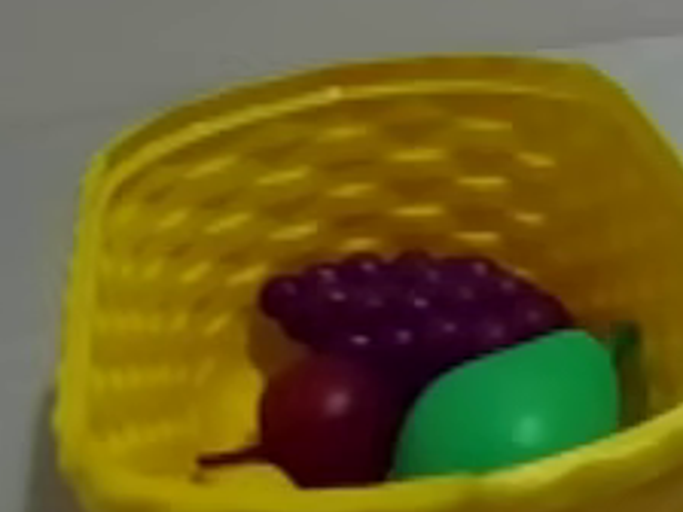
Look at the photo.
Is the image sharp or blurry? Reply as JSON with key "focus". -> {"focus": "blurry"}
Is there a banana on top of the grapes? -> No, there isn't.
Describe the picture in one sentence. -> A yellow woven-style plastic basket holds toy-like fruit, including a purple grape bunch, a dark red round fruit and a green fruit.
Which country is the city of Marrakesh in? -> Marrakesh is in Morocco.
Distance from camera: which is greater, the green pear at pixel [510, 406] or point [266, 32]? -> point [266, 32]
